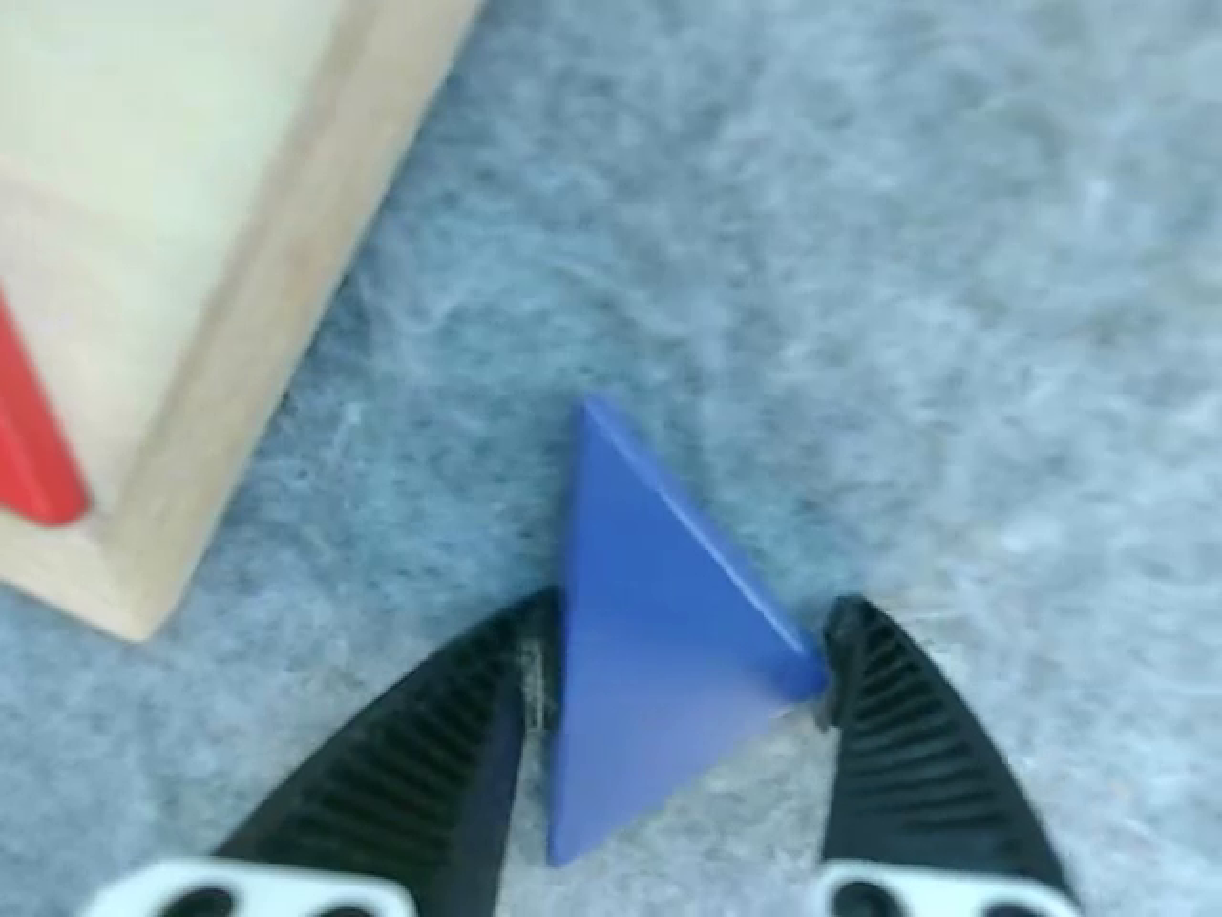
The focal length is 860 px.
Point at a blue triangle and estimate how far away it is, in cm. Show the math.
Position in the image: (640, 574)
Opposite edges: (561, 630), (815, 643)
Apparent size = sqrt((815 - 561)**2 + (643 - 630)**2) = 254 px
True size ~ 3.1 cm
Depth = focal length * true size / apparent size = 860 * 3.1 / 254 = 10.5 cm
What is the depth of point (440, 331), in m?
0.101
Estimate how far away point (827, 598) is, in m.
0.111
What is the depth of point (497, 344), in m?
0.102
